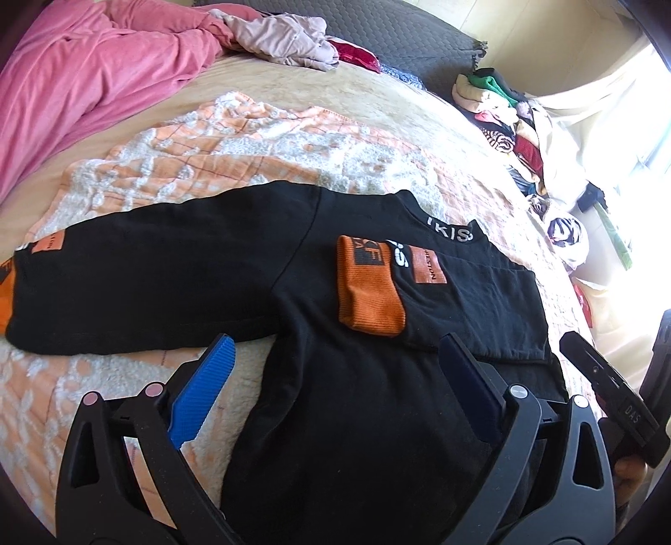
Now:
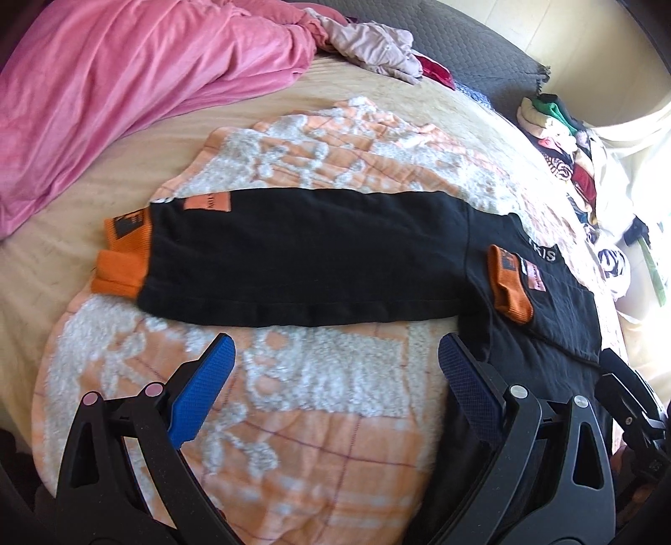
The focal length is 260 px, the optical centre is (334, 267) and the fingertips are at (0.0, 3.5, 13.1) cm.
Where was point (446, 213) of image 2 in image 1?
[274, 206]
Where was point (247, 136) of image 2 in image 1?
[86, 168]
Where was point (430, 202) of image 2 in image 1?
[254, 197]
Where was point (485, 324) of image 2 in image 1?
[292, 350]
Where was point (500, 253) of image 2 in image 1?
[352, 244]
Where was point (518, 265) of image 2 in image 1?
[389, 256]
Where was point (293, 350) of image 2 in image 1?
[94, 376]
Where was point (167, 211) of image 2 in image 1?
[23, 256]
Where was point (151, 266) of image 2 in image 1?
[14, 308]
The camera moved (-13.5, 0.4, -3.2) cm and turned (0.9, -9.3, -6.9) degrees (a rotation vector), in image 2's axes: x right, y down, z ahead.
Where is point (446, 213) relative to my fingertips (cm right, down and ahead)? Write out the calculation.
Match in image 1: (274, 206)
Lens distortion: too large to triangulate
Estimated depth ≈ 26.8 cm
Right of the camera ≈ 12.5 cm
Down from the camera ≈ -6.1 cm
Offset = (right, down, depth) - fingertips = (12.5, -6.1, 26.8) - (0.0, 3.5, 13.1) = (12.5, -9.6, 13.7) cm
Between the fingers? no
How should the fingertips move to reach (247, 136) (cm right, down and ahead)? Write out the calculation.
Match in image 1: (86, 168)
Lens distortion: too large to triangulate
Estimated depth ≈ 24.4 cm
Right of the camera ≈ -9.5 cm
Down from the camera ≈ -14.2 cm
Offset = (right, down, depth) - fingertips = (-9.5, -14.2, 24.4) - (0.0, 3.5, 13.1) = (-9.5, -17.7, 11.3) cm
Between the fingers? no
